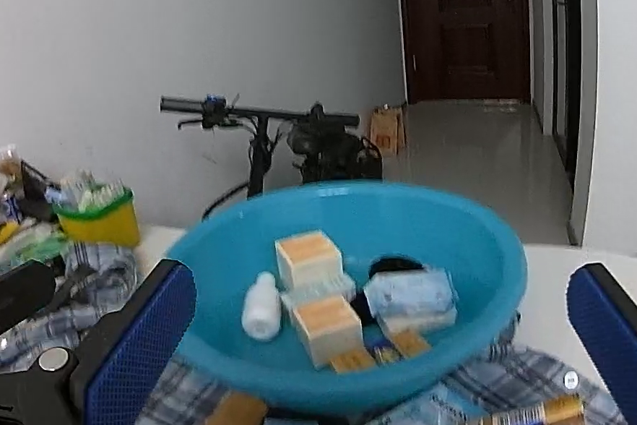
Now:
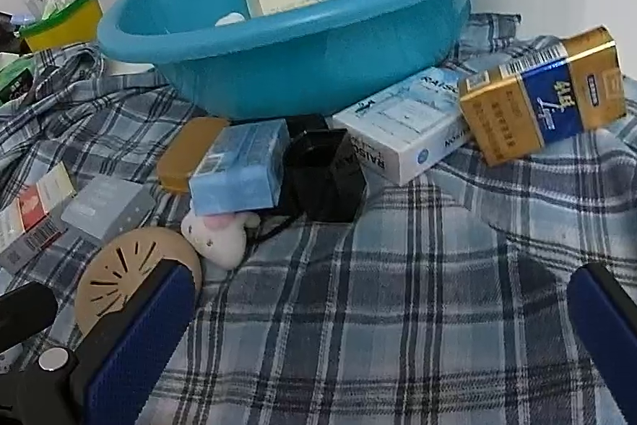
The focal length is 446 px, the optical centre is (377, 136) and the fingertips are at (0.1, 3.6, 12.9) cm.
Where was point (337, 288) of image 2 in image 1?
out of view
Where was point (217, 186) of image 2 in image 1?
out of view
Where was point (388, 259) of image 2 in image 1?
out of view
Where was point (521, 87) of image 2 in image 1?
out of view
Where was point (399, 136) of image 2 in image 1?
out of view
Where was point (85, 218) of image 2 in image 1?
out of view
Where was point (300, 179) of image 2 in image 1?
out of view
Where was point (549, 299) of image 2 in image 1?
out of view
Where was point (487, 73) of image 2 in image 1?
[483, 422]
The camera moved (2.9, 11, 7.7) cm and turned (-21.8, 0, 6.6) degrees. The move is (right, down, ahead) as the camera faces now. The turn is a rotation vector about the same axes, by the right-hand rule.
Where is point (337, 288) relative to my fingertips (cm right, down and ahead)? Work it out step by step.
In image 1: out of view, so can't triangulate
Depth ≈ 19.3 cm
Right of the camera ≈ -1.8 cm
Down from the camera ≈ 6.9 cm
From the fingertips = (right, down, depth) - fingertips = (-1.8, 6.9, 19.3) - (0.1, 3.6, 12.9) = (-1.9, 3.3, 6.4) cm
Is that point where the fingertips would close? no
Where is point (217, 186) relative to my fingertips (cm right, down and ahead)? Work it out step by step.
In image 1: out of view, so can't triangulate
Depth ≈ 20.0 cm
Right of the camera ≈ -7.6 cm
Down from the camera ≈ 2.3 cm
From the fingertips = (right, down, depth) - fingertips = (-7.6, 2.3, 20.0) - (0.1, 3.6, 12.9) = (-7.7, -1.3, 7.1) cm
Is that point where the fingertips would close? no
